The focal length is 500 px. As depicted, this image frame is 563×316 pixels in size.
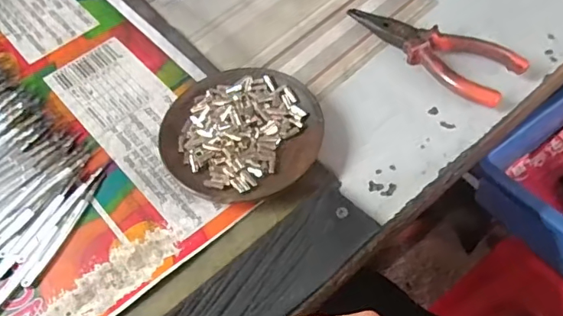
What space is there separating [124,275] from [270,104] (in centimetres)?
16.0

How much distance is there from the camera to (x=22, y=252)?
12.62 inches

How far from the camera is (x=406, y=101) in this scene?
38.6cm

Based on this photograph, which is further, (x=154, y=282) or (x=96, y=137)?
(x=96, y=137)

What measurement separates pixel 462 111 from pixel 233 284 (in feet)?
0.709

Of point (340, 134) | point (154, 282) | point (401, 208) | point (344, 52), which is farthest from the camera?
point (344, 52)

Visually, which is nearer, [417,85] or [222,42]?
[417,85]

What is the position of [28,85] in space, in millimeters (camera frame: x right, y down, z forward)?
(-206, -58, 408)

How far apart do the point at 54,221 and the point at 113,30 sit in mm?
193

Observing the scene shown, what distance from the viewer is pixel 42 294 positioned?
307 millimetres

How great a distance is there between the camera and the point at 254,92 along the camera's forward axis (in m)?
0.378

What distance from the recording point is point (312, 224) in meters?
0.317

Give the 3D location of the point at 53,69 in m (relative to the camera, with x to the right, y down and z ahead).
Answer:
(-0.194, -0.074, 0.426)

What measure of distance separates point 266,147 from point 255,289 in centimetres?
10.3

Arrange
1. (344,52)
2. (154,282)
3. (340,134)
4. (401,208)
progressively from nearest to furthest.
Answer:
(154,282) → (401,208) → (340,134) → (344,52)

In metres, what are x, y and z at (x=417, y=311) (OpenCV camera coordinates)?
(0.142, 0.162, 0.508)

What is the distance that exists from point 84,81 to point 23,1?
0.438ft

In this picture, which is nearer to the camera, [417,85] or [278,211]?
[278,211]

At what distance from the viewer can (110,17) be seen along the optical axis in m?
0.458

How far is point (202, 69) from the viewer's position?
419 millimetres

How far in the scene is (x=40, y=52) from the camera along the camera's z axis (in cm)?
43.8

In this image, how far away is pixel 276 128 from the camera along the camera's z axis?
0.359m

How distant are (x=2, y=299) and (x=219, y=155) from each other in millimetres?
167
